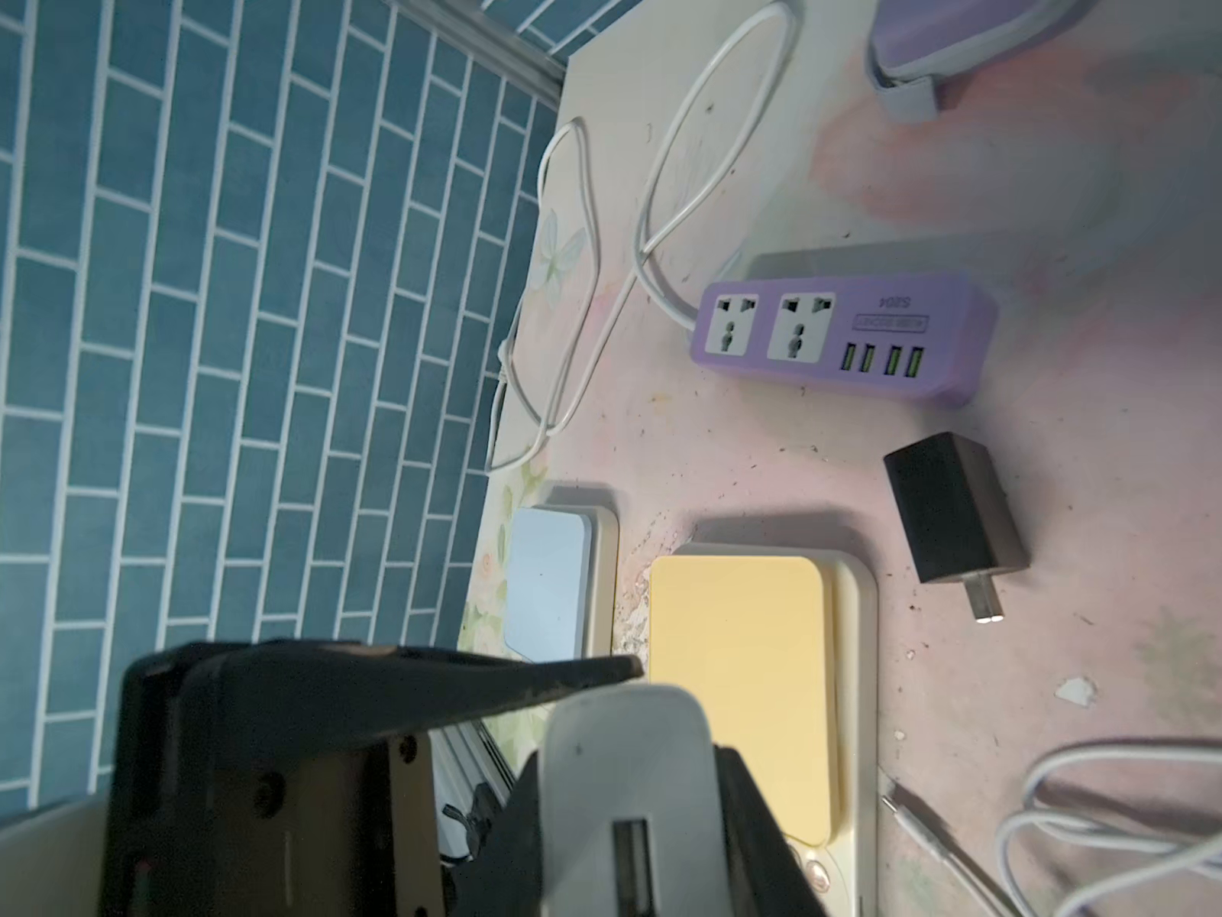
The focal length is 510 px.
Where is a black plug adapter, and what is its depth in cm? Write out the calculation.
Position in the image: (961, 529)
Opposite edges: (925, 439), (992, 620)
Size in pixels = √((992 - 925)² + (620 - 439)²) = 193 px
Physical size ≈ 7.5 cm
Distance = focal length · physical size / size in pixels = 510 · 7.5 / 193 = 19.8 cm
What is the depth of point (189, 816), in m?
0.08
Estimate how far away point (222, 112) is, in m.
0.49
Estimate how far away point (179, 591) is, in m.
0.54
